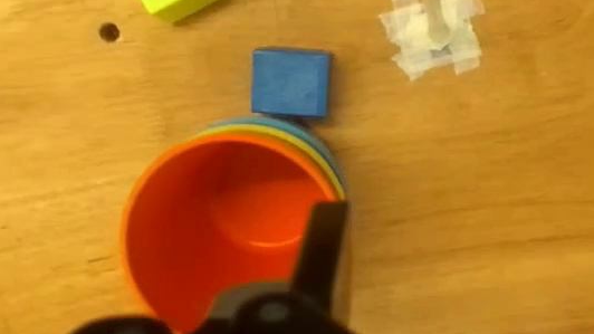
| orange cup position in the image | <220, 210> |
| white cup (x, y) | Not in the image |
